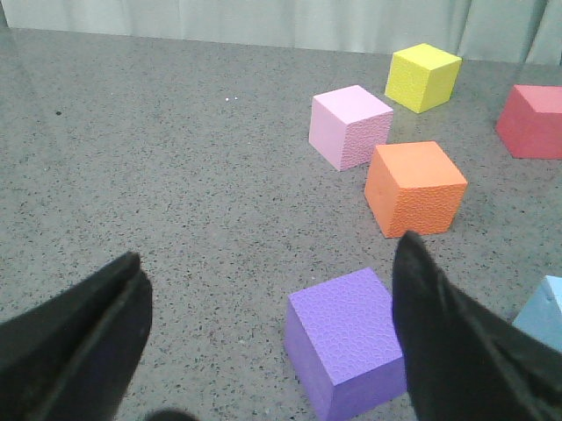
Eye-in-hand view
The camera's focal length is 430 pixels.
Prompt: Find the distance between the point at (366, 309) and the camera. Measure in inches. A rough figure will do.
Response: 10 inches

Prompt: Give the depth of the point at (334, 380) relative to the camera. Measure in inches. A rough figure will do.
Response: 9 inches

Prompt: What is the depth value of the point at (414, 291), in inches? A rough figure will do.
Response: 4 inches

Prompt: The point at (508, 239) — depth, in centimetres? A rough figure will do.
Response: 39 centimetres

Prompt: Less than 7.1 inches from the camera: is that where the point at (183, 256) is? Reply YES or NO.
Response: NO

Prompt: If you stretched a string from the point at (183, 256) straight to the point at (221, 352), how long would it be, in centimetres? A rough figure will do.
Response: 9 centimetres

